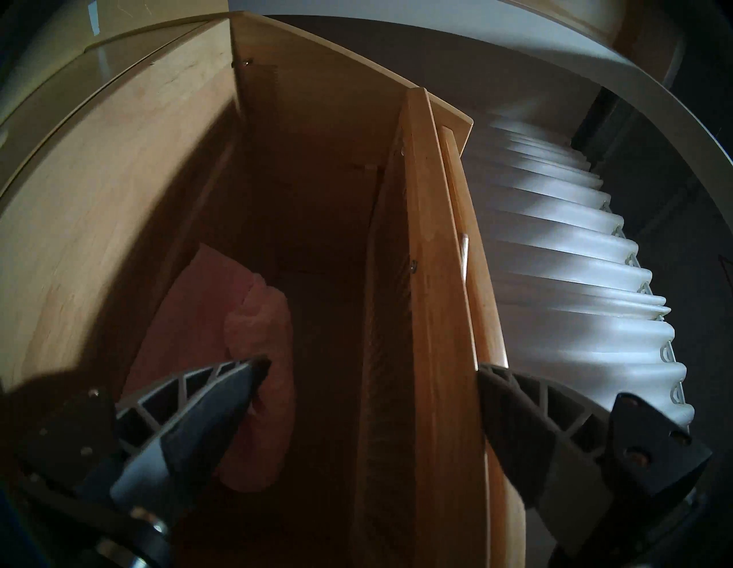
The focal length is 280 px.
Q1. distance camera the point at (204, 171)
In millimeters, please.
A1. Close to 233mm.

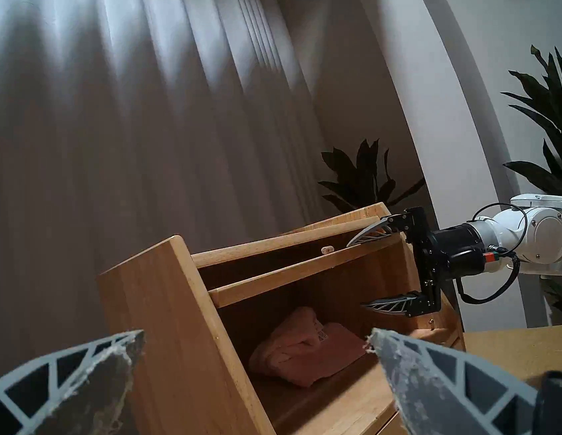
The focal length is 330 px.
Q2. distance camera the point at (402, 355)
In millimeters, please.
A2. Close to 87mm.

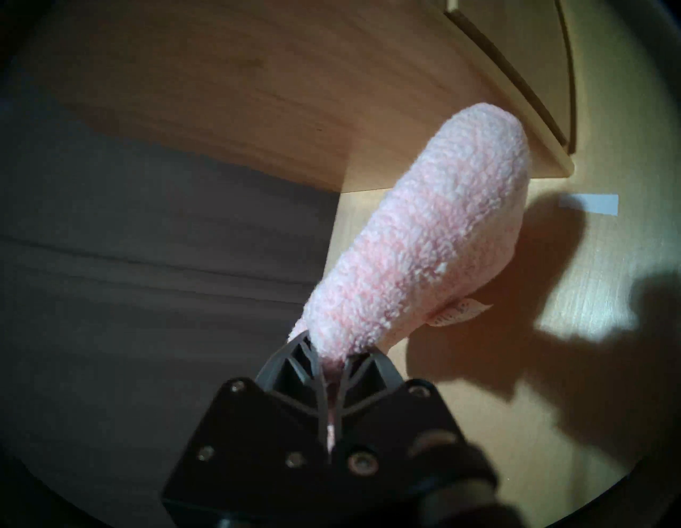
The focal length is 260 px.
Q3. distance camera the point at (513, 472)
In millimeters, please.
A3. Close to 179mm.

